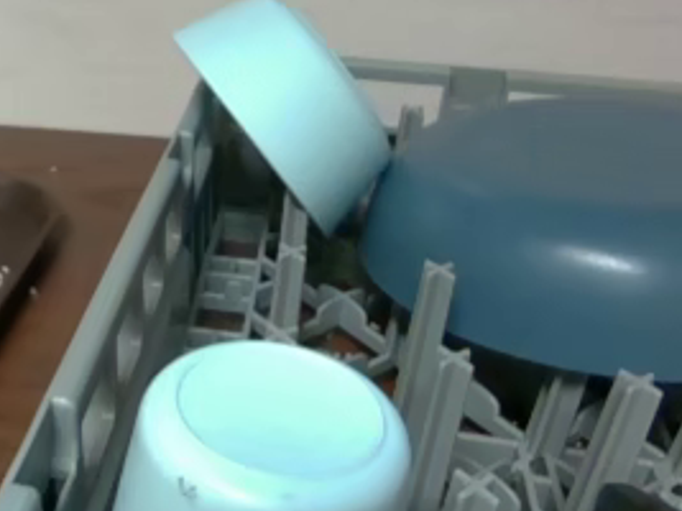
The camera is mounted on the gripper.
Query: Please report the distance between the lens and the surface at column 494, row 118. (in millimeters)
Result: Somewhere near 405 millimeters.
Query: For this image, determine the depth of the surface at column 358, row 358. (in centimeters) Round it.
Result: I'd say 37 centimeters.
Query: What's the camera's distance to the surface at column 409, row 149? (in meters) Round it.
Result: I'd estimate 0.38 meters.
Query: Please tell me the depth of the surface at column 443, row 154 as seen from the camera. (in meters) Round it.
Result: Around 0.37 meters.
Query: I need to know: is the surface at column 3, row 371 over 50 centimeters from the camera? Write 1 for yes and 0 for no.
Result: 0
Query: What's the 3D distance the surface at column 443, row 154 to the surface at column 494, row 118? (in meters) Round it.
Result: Around 0.05 meters.
